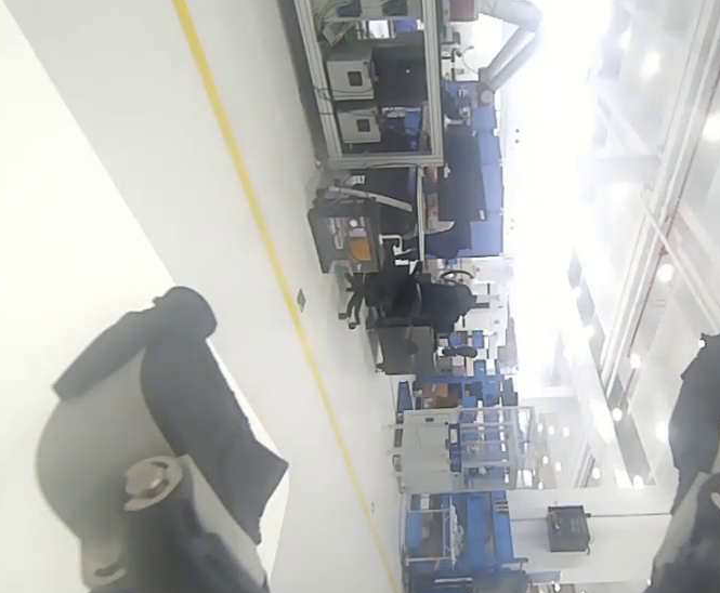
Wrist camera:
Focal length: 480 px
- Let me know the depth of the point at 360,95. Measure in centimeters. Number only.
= 328.2
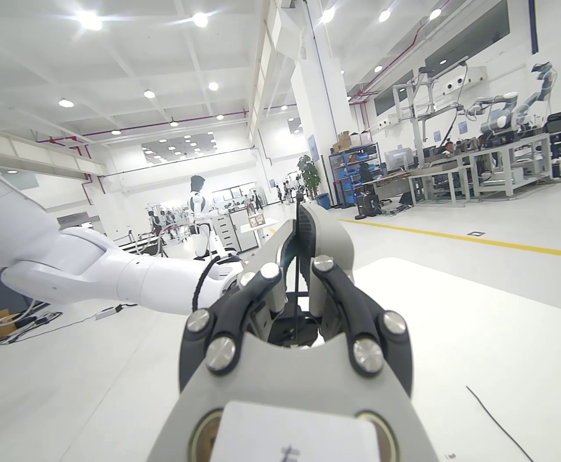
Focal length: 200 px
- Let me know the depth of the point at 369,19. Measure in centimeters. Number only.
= 458.1
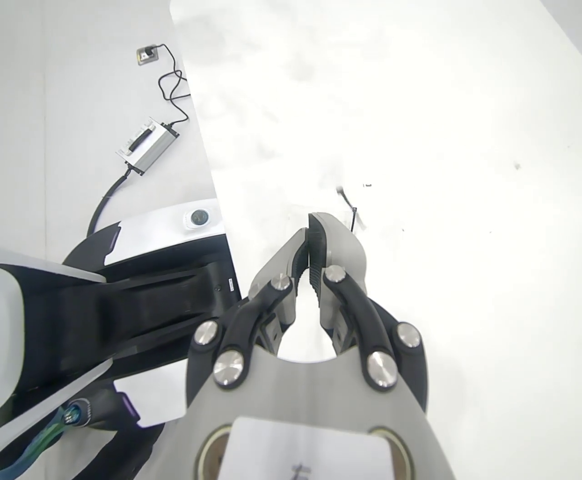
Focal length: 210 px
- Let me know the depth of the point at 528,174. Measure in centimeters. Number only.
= 27.8
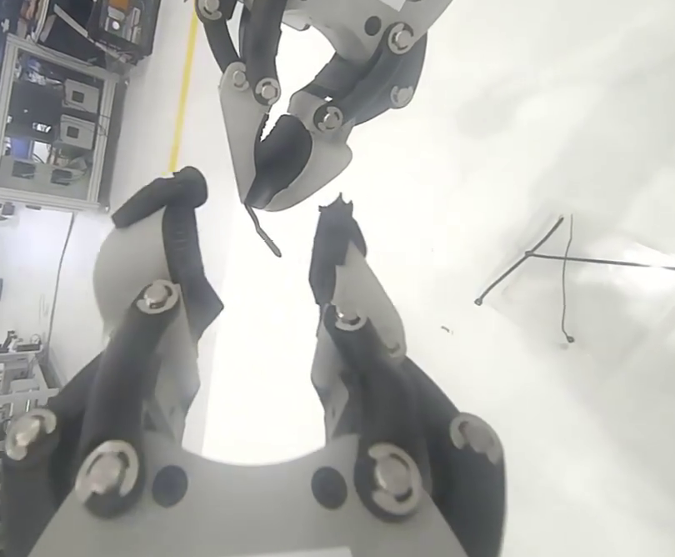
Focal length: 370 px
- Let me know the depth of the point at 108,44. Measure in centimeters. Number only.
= 229.2
